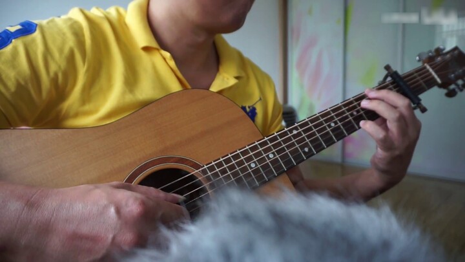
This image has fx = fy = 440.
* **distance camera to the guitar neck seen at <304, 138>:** 786mm.
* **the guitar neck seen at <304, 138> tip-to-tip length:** 430mm.
